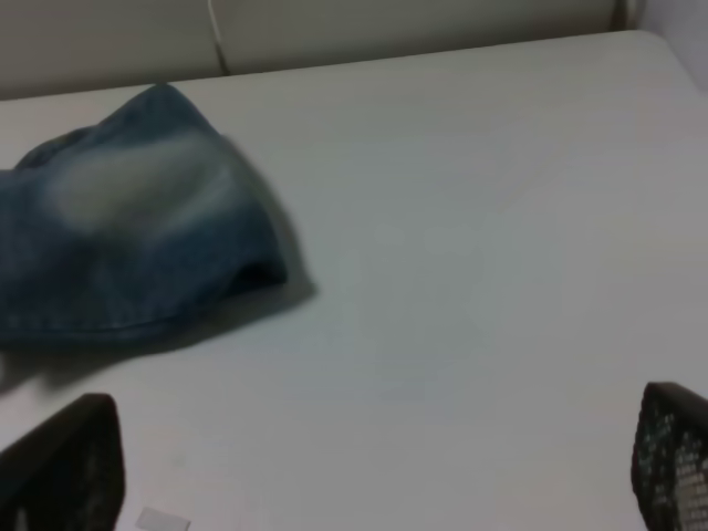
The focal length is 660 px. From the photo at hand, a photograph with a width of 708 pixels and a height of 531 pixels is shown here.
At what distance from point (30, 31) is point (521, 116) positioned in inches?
19.62

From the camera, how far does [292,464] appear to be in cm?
39.0

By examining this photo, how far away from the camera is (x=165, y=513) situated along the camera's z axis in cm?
37.6

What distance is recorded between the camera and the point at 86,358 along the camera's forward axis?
0.453m

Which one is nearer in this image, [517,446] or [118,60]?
[517,446]

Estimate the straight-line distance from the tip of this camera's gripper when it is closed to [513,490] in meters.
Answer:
0.278

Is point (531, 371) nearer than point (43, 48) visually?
Yes

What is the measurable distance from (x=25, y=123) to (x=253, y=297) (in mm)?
349

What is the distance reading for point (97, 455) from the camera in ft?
0.368

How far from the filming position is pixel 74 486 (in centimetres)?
10.5

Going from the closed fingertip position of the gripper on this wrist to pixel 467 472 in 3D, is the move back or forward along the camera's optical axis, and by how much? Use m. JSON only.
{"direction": "forward", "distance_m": 0.258}

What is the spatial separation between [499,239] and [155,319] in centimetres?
25.0

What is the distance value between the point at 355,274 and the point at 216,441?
6.00 inches

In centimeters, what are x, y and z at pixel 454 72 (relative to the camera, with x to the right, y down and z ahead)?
(9.8, -19.0, 64.2)

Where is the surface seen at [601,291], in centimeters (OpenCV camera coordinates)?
(16.9, 1.4, 45.3)

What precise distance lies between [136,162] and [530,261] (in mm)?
308

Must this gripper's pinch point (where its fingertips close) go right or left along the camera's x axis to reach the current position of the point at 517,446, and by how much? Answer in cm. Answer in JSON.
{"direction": "right", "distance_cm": 9.1}

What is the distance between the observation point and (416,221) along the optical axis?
512 mm

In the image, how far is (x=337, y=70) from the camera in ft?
2.177

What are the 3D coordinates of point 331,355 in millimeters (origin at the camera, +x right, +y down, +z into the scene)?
(-13, 56, 438)

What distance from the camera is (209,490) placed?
15.14 inches

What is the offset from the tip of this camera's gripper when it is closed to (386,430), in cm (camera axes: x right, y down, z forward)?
(1.6, 6.5, 27.9)

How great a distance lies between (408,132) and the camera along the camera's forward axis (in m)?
0.587

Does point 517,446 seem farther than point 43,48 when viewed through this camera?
No

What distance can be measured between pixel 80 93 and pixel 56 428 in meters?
0.661
